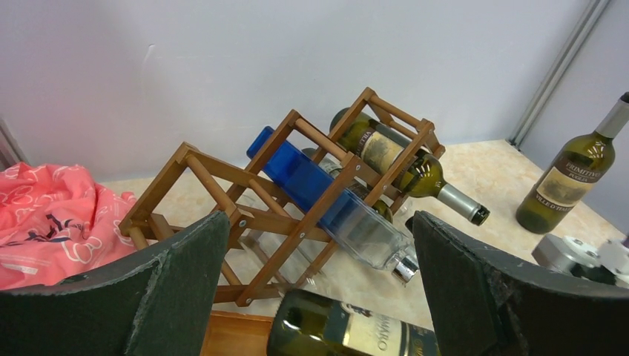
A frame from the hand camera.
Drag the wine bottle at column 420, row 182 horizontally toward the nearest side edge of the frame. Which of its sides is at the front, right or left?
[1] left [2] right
[2]
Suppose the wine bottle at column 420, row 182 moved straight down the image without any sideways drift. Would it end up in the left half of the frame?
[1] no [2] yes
[1]
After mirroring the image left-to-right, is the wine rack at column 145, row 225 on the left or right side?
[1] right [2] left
[1]
